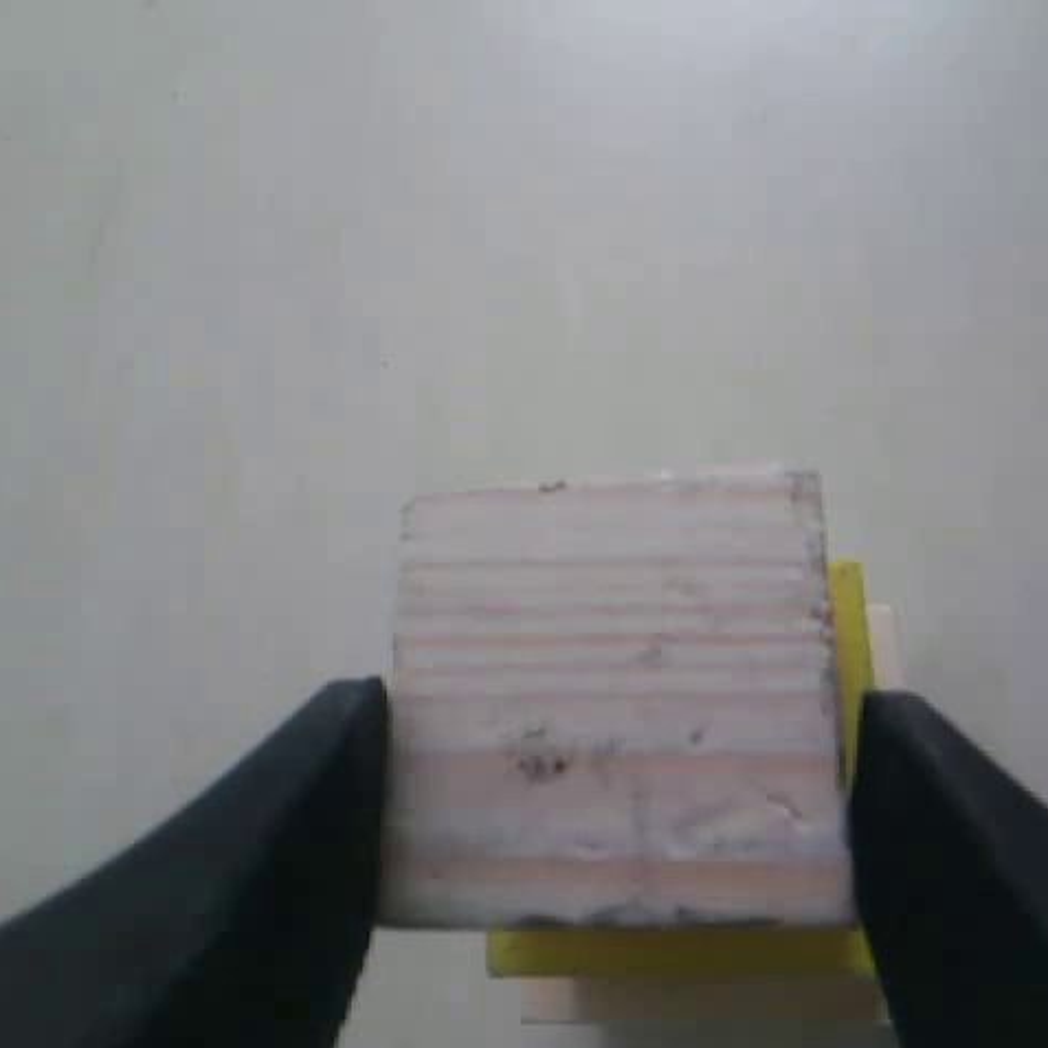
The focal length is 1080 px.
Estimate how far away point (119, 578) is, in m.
0.35
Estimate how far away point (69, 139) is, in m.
0.43
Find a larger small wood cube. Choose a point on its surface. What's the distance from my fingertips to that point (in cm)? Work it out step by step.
Where the fingertips would meet: pixel (637, 766), depth ≈ 12.0 cm
Larger small wood cube: pixel (618, 708), depth ≈ 11.4 cm
Ahead = object depth - fingertip depth = 11.4 - 12.0 = -0.6 cm
Right of the fingertips ≈ -0.2 cm
Down from the fingertips ≈ -0.8 cm
Distance = √(ahead² + right² + down²) = √((-0.6)² + (-0.2)² + (-0.8)²) = 1.0 cm
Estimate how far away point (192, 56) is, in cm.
43.6
